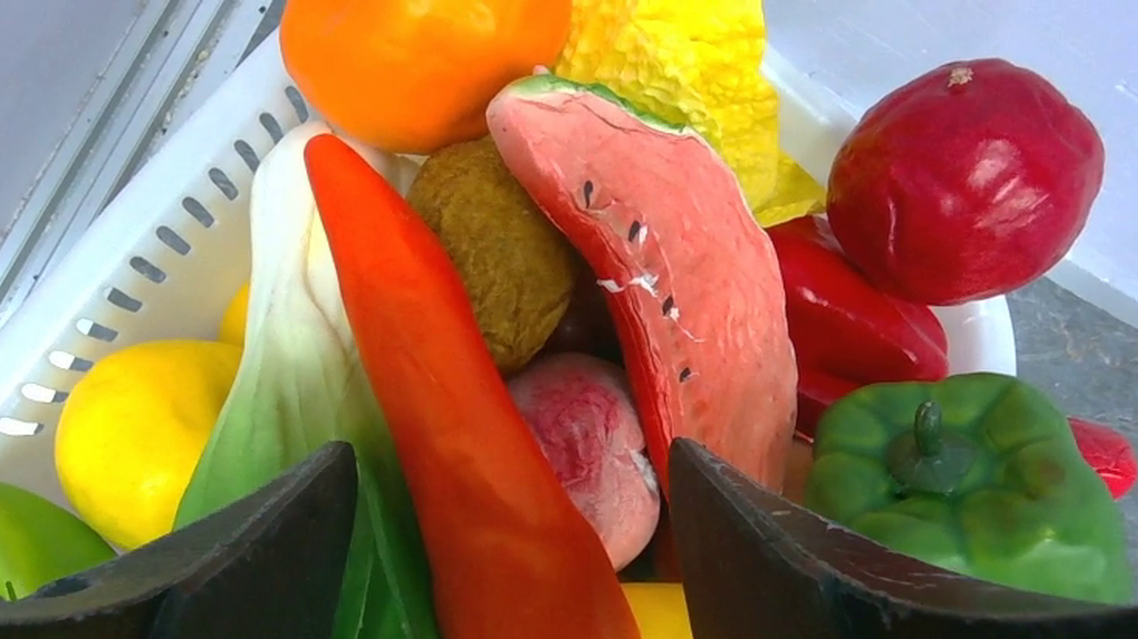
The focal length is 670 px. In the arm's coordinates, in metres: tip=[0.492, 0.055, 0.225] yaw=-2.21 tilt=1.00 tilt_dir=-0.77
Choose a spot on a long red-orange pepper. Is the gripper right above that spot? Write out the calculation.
Long red-orange pepper: pixel (463, 449)
Spot straight below the gripper: (509, 456)
Offset right in the image ≈ -0.011 m
Offset up in the image ≈ 0.002 m
Image right, in the arm's axes = (cos(yaw), sin(yaw)) = (cos(-2.21), sin(-2.21)) = (-0.597, -0.803)
Image up, in the arm's axes = (-sin(yaw), cos(yaw)) = (0.803, -0.597)
Move = offset right × image right + offset up × image up = -0.011 × (-0.597, -0.803) + 0.002 × (0.803, -0.597) = (0.008, 0.008) m
New position = tip + move = (0.492, 0.055) + (0.008, 0.008) = (0.500, 0.063) m
Length of the move = √(0.008² + 0.008²) = 0.011 m
Lined up (within 0.02 m)? 0.011 < 0.02, so yes
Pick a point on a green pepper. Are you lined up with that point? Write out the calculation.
Green pepper: pixel (974, 480)
Spot straight below the gripper: (509, 456)
Offset right in the image ≈ 0.113 m
Offset up in the image ≈ -0.007 m
Image right, in the arm's axes = (cos(yaw), sin(yaw)) = (cos(-2.21), sin(-2.21)) = (-0.597, -0.803)
Image up, in the arm's axes = (-sin(yaw), cos(yaw)) = (0.803, -0.597)
Move = offset right × image right + offset up × image up = 0.113 × (-0.597, -0.803) + (-0.007) × (0.803, -0.597) = (-0.073, -0.087) m
New position = tip + move = (0.492, 0.055) + (-0.073, -0.087) = (0.419, -0.032) m
Length of the move = √((-0.073)² + (-0.087)²) = 0.114 m
Lined up (within 0.02 m)? 0.114 ≥ 0.02, so no
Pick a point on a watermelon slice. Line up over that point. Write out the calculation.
Watermelon slice: pixel (672, 294)
Spot straight below the gripper: (509, 456)
Offset right in the image ≈ 0.045 m
Offset up in the image ≈ 0.041 m
Image right, in the arm's axes = (cos(yaw), sin(yaw)) = (cos(-2.21), sin(-2.21)) = (-0.597, -0.803)
Image up, in the arm's axes = (-sin(yaw), cos(yaw)) = (0.803, -0.597)
Move = offset right × image right + offset up × image up = 0.045 × (-0.597, -0.803) + 0.041 × (0.803, -0.597) = (0.006, -0.061) m
New position = tip + move = (0.492, 0.055) + (0.006, -0.061) = (0.498, -0.006) m
Length of the move = √(0.006² + (-0.061)²) = 0.061 m
Lined up to begin with (within 0.02 m)? 0.061 ≥ 0.02, so no
